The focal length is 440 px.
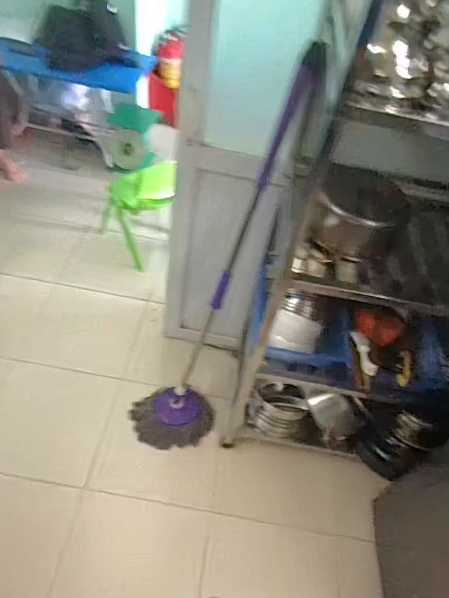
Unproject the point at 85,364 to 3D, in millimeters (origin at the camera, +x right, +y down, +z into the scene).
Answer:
(-541, 255, 1713)

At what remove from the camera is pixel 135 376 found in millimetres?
1759

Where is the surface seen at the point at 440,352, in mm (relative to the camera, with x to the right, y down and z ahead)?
(578, 144, 1183)

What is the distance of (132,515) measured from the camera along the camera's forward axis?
1.33 meters

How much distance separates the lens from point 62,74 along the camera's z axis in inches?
92.36

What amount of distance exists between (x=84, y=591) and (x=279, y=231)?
1127mm

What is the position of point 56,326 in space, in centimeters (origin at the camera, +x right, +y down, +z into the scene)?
(-66.9, 11.1, 175.6)

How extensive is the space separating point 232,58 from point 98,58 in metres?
1.64

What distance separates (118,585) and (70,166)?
2.19 metres

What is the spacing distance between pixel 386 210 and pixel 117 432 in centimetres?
108.2

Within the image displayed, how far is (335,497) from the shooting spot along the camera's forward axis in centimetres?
140.8

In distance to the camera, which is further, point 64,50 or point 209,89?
point 64,50

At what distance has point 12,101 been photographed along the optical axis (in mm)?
2358

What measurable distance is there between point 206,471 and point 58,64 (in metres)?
2.14

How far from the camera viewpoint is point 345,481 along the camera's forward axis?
1.42m

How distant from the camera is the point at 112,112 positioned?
251.4 centimetres

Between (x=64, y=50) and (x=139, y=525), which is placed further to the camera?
(x=64, y=50)

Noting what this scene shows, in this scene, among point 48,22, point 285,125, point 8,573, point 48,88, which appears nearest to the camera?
point 285,125

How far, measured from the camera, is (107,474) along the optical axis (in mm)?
1386

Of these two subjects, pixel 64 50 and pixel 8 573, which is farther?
pixel 64 50

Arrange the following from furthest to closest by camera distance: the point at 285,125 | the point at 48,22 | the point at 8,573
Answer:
the point at 48,22
the point at 8,573
the point at 285,125

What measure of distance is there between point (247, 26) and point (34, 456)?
4.497 feet

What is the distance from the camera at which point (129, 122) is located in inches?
100.24
